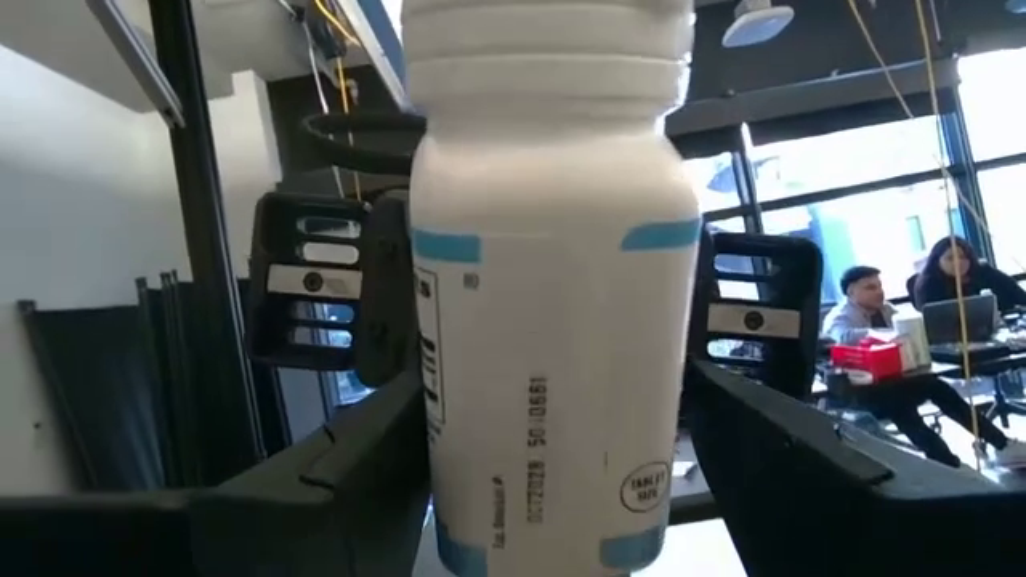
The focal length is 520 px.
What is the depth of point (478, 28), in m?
0.063
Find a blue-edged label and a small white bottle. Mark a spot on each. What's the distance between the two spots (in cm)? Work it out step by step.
Blue-edged label: at (667, 234), depth ~ 6.8 cm
Small white bottle: at (557, 223), depth ~ 6.5 cm
Difference in the image plane ~ 1.5 cm
Depth difference = 6.8 - 6.5 = 0.3 cm
Distance = sqrt(difference in the image plane**2 + depth difference**2) = sqrt(1.5**2 + 0.3**2) = 1.5 cm
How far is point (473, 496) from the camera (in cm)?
8.0
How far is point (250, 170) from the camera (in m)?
3.581
